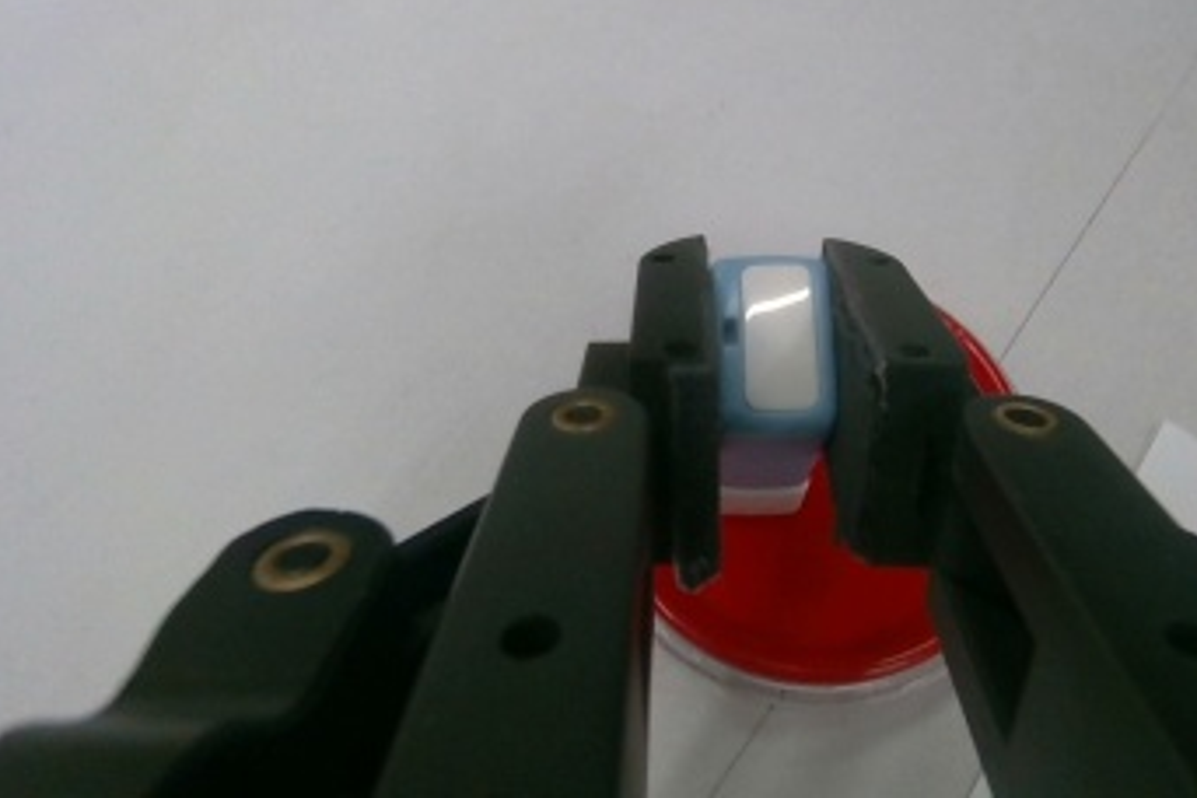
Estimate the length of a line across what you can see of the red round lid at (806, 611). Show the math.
Actual size ≈ 3.2 cm
Edge pixels: (735, 519), (861, 682)
Size in the image = √((861 - 735)² + (682 - 519)²) = 206 px
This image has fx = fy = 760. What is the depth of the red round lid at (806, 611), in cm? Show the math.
Distance from the camera = focal length × actual size / size in the image = 760 × 3.2 / 206 = 11.8 cm
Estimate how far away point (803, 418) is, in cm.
9.7
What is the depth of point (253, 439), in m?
0.153
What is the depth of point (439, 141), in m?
0.184
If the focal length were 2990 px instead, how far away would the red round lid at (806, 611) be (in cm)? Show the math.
Distance from the camera = focal length × actual size / size in the image = 2990 × 3.2 / 206 = 46.4 cm
